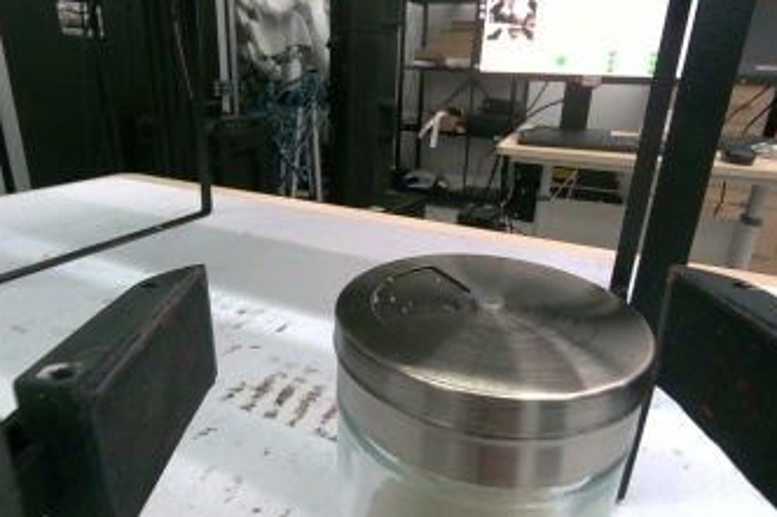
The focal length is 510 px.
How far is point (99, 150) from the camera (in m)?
1.882
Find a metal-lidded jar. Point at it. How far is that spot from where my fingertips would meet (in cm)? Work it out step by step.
Where the fingertips would meet: pixel (426, 287), depth ≈ 11.2 cm
Metal-lidded jar: pixel (494, 354), depth ≈ 6.7 cm
Ahead = object depth - fingertip depth = 6.7 - 11.2 = -4.5 cm
Right of the fingertips ≈ 0.5 cm
Down from the fingertips ≈ 0.6 cm
Total distance = √(ahead² + right² + down²) = √((-4.5)² + 0.5² + 0.6²) = 4.6 cm
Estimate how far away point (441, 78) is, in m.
3.218
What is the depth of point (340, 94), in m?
2.386
